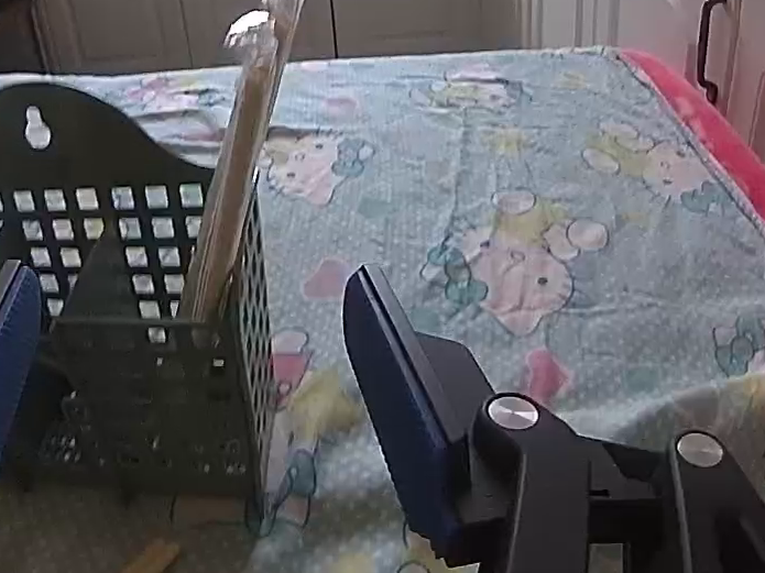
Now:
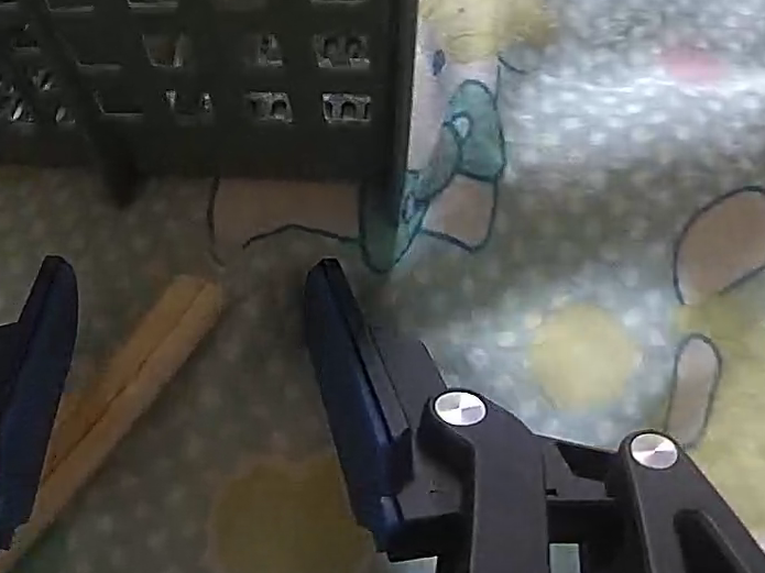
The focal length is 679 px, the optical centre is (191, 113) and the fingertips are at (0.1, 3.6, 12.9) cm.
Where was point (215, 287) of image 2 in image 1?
[174, 544]
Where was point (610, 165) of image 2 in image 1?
[370, 487]
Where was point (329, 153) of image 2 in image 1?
[227, 486]
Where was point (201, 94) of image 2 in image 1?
[167, 459]
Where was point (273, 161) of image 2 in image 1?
[201, 489]
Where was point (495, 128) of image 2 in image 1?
[311, 472]
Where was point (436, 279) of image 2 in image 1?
[284, 541]
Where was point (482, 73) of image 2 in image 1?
[308, 446]
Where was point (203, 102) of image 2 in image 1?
[167, 462]
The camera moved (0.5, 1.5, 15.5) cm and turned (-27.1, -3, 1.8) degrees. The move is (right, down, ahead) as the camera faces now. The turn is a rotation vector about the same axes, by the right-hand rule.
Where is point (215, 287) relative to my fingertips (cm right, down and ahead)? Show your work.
Same point in image 1: (174, 544)
Lens distortion: too large to triangulate
Depth ≈ 12.2 cm
Right of the camera = (x - centre x) × depth / focal length = (215 - 191) × 12.2 / 679 = 0.4 cm
Down from the camera = (y - centre y) × depth / focal length = (287 - 113) × 12.2 / 679 = 3.1 cm
From the fingertips = (right, down, depth) - fingertips = (0.4, 3.1, 12.2) - (0.1, 3.6, 12.9) = (0.3, -0.5, -0.7) cm
Between the fingers? yes
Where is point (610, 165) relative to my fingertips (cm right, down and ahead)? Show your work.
Same point in image 1: (370, 487)
Lens distortion: too large to triangulate
Depth ≈ 11.4 cm
Right of the camera ≈ 8.2 cm
Down from the camera ≈ 1.0 cm
From the fingertips = (right, down, depth) - fingertips = (8.2, 1.0, 11.4) - (0.1, 3.6, 12.9) = (8.1, -2.6, -1.5) cm
Between the fingers? no
